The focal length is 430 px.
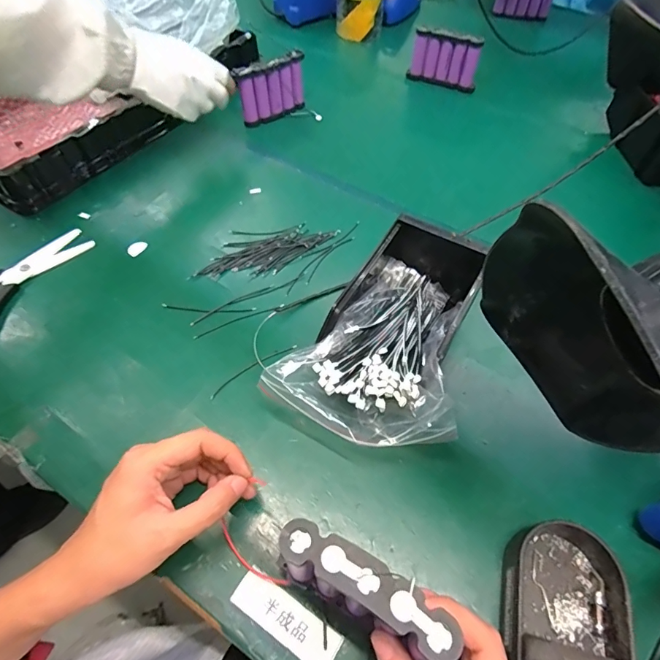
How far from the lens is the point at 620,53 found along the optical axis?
610 mm

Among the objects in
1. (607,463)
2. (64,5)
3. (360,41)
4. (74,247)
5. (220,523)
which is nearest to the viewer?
(220,523)

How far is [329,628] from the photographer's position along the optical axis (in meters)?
0.301

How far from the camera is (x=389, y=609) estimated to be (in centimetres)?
23.0

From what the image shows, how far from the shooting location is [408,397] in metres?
0.338

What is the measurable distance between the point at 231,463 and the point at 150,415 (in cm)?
12.4

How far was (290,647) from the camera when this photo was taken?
294 millimetres

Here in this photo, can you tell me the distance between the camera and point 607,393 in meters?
0.264

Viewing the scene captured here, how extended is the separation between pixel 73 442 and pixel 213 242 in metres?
0.265

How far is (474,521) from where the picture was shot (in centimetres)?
34.4

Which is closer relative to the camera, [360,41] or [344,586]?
[344,586]

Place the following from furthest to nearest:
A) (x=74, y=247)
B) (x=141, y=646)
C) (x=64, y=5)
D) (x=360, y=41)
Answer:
(x=360, y=41), (x=74, y=247), (x=141, y=646), (x=64, y=5)

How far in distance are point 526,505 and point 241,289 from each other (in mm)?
350

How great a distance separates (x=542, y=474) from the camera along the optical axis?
37.0 centimetres

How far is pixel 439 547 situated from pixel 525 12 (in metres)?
1.085

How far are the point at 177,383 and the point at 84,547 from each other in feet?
0.531

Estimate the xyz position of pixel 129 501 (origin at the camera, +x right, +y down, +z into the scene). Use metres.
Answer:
(-0.131, 0.112, 0.280)

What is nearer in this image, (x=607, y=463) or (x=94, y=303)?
(x=607, y=463)

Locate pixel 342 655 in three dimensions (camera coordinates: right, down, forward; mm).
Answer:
(9, 222, 293)

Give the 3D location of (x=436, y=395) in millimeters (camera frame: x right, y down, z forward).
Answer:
(84, 51, 336)

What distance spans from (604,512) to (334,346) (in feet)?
0.857

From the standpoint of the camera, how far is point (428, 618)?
22.9 cm
